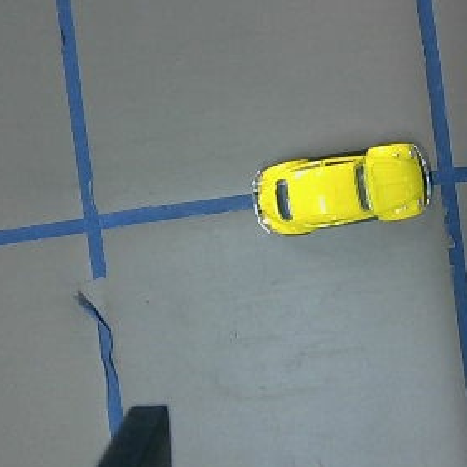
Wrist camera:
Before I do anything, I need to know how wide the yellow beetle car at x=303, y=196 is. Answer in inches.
The real width of the yellow beetle car at x=303, y=196 is roughly 1.6 in.
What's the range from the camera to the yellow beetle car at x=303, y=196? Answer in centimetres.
The distance between the lens and the yellow beetle car at x=303, y=196 is 47.1 cm.
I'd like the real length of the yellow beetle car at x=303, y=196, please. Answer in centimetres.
The longest side of the yellow beetle car at x=303, y=196 is approximately 11.2 cm.
